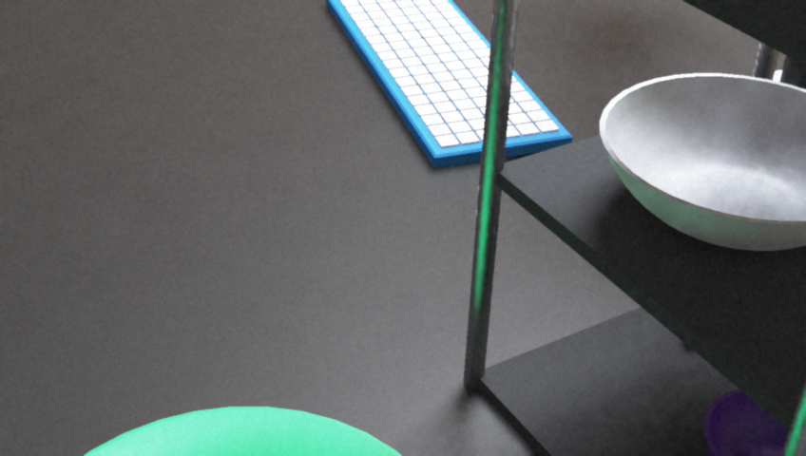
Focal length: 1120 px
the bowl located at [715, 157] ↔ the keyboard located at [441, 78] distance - 17.8 inches
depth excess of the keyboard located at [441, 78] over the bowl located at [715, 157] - 16.4 inches
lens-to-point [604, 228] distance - 23.5 inches
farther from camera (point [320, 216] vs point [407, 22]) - point [407, 22]
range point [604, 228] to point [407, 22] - 24.3 inches
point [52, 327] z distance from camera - 30.6 inches
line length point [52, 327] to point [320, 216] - 9.0 inches
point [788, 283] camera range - 22.1 inches
